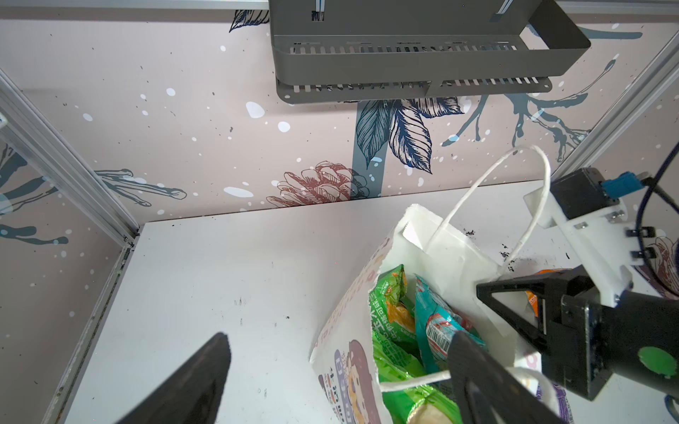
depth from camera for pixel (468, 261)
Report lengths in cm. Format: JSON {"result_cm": 28.1}
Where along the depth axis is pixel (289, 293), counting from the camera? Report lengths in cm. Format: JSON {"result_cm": 47.7}
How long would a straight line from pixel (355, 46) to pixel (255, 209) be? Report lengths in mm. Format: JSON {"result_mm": 430}
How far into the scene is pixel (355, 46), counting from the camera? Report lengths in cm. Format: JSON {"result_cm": 34.8}
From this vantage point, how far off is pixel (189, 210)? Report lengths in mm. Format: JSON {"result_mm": 588}
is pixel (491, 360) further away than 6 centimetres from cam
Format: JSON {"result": true}
